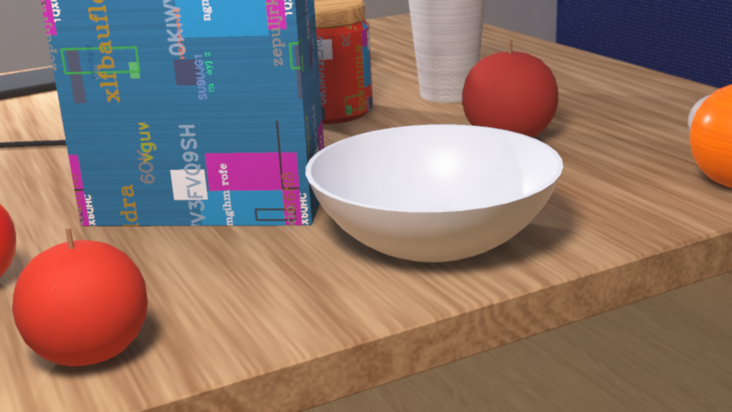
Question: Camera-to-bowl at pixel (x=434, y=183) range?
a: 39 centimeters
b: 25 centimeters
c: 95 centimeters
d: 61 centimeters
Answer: d

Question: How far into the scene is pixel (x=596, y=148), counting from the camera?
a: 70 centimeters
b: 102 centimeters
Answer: a

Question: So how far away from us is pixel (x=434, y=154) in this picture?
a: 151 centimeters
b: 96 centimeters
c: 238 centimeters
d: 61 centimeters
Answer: d

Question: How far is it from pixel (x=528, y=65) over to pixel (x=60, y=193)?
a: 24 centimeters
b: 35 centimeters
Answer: b

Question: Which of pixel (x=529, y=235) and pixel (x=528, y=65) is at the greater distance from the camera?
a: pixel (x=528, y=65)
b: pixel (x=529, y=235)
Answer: a

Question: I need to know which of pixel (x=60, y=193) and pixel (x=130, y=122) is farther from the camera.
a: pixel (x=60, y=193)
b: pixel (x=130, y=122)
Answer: a

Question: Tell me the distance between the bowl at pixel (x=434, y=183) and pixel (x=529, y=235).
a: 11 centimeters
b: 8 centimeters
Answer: b

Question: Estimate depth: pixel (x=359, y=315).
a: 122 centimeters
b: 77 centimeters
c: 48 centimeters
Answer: c

